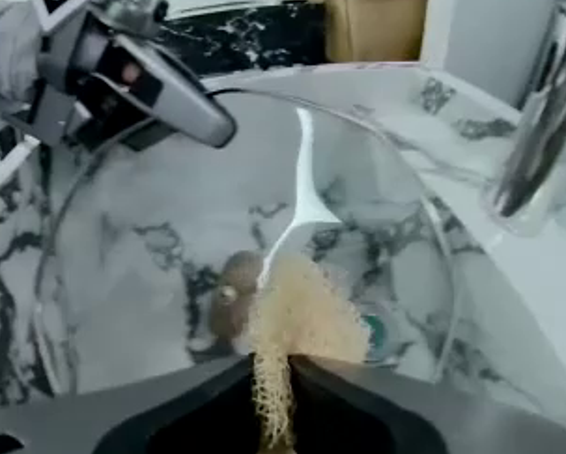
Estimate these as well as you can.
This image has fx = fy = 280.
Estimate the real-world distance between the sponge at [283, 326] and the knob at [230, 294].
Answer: 9.6 cm
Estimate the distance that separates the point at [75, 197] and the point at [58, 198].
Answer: 3.2 cm
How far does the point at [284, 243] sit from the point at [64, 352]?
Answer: 25.2 cm
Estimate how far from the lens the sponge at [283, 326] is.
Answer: 11.5 cm
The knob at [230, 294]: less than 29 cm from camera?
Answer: yep
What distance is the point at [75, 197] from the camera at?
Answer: 26.5 cm
